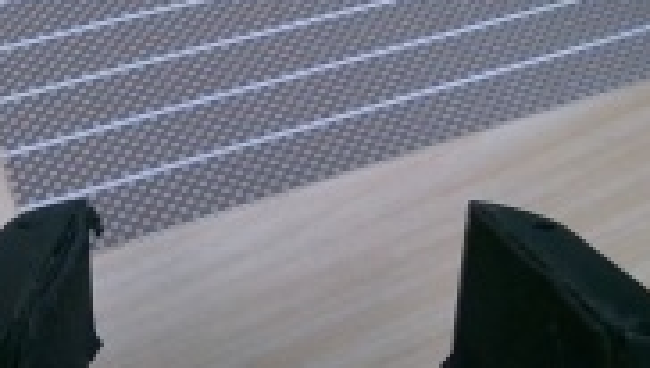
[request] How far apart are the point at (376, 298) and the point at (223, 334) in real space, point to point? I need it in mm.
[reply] 30 mm
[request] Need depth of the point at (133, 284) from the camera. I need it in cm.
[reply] 14 cm
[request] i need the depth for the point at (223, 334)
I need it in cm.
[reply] 14 cm
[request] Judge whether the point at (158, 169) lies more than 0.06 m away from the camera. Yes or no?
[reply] Yes
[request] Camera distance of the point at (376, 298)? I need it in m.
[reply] 0.15 m
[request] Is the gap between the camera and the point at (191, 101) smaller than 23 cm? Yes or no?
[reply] Yes
